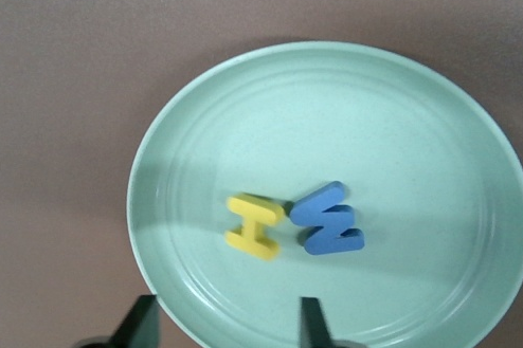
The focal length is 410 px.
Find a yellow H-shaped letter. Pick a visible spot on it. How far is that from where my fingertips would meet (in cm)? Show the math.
Where the fingertips would meet: at (228, 329), depth ~ 16.4 cm
Yellow H-shaped letter: at (256, 212), depth ~ 22.4 cm
Forward = object depth - fingertip depth = 22.4 - 16.4 = 6.0 cm
Right of the fingertips ~ 1.2 cm
Down from the fingertips ~ -4.2 cm
Total distance = sqrt(forward**2 + right**2 + down**2) = sqrt(6.0**2 + 1.2**2 + (-4.2)**2) = 7.4 cm
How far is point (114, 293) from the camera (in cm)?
28.5
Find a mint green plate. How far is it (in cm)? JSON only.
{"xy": [280, 122], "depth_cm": 21.0}
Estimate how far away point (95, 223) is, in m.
0.264
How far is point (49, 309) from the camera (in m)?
0.304
